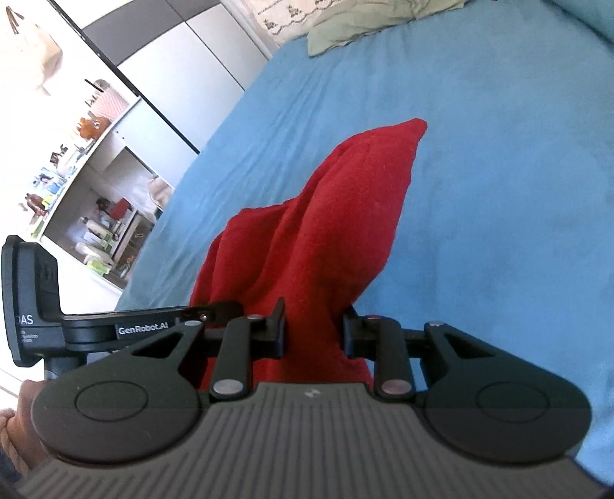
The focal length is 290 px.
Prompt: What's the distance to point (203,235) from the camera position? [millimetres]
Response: Looks like 496 millimetres.

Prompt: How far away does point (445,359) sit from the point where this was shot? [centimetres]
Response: It's roughly 6.7 centimetres from the lens.

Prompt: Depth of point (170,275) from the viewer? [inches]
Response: Estimated at 18.9 inches.

